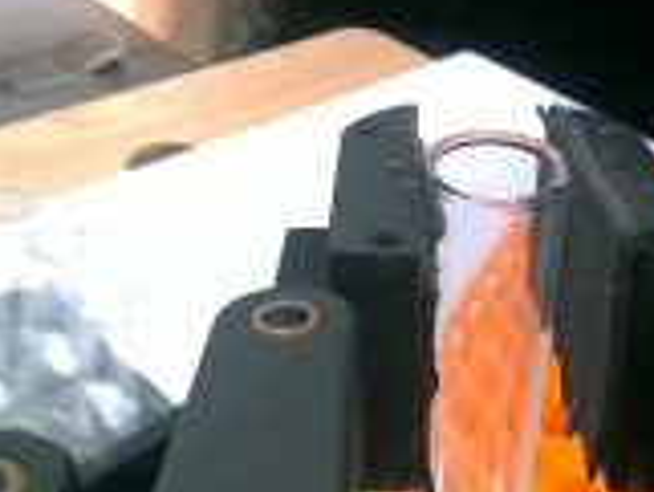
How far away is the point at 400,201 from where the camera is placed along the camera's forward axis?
0.088 meters

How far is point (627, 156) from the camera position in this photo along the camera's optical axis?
0.094 metres

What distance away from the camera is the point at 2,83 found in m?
1.863

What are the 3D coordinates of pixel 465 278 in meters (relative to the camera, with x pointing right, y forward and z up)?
(0.015, 0.093, -0.003)

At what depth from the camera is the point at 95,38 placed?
2.072 m

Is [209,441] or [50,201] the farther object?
[50,201]

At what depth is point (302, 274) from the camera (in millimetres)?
90

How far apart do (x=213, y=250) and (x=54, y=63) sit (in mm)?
1687

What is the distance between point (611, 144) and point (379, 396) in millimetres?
39

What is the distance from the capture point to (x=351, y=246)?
0.081 m

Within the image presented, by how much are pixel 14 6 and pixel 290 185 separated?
1952 mm

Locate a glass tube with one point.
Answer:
(481,355)

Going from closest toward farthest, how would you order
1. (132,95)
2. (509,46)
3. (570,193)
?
(570,193)
(132,95)
(509,46)

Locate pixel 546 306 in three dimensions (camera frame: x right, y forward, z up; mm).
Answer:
(24, 96, -7)

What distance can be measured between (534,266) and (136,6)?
6.918 ft

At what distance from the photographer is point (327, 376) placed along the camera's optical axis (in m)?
0.067

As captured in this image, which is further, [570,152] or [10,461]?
[570,152]

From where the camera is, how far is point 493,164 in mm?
103
